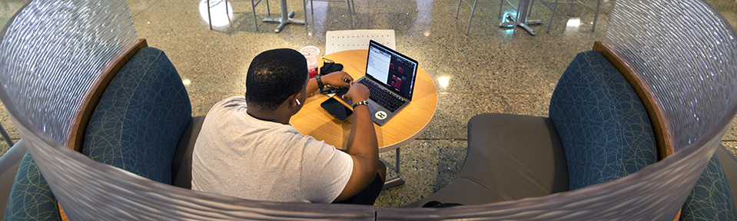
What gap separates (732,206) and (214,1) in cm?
497

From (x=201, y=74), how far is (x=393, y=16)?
2.22m

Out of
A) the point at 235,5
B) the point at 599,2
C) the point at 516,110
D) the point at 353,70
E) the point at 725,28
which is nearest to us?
the point at 725,28

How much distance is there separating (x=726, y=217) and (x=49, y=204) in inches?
87.4

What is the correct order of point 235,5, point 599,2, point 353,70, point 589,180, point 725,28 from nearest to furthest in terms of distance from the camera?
point 725,28, point 589,180, point 353,70, point 599,2, point 235,5

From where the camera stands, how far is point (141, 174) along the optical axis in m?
1.48

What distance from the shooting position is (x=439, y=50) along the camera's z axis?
148 inches

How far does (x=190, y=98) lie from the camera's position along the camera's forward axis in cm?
306

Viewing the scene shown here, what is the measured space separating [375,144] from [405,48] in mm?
2441

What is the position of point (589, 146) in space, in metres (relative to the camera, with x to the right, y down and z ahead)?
(0.93, 0.15, 1.61)

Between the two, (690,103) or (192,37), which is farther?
(192,37)

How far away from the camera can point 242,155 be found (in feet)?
3.72

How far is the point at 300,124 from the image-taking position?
1.79 metres

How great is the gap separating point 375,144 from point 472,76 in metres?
2.10

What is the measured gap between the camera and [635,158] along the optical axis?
1.37 m

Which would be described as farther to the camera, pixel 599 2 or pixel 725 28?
pixel 599 2

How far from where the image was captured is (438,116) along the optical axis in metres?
2.88

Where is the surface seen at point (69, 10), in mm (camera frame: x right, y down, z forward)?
(-1137, -381, 1460)

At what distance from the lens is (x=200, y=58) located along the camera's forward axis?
11.9 ft

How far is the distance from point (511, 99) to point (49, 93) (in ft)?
9.26

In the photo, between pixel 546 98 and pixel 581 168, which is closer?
pixel 581 168

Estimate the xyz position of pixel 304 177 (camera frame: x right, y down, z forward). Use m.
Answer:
(-0.19, 0.20, 1.14)

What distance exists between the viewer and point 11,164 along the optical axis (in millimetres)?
1795
